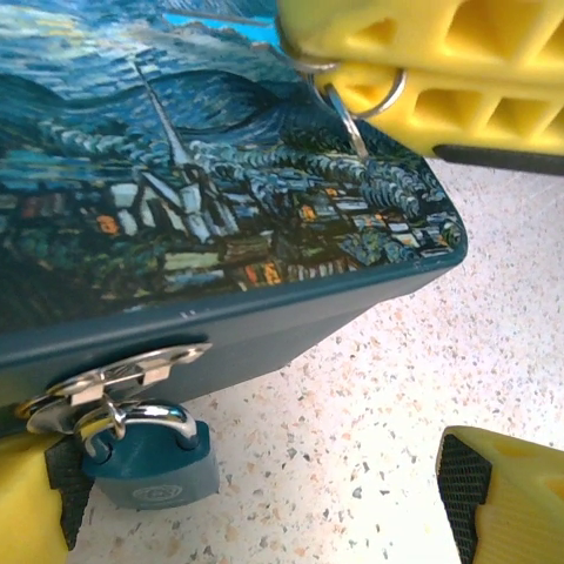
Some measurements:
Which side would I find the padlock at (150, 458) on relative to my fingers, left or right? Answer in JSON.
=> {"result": "left"}
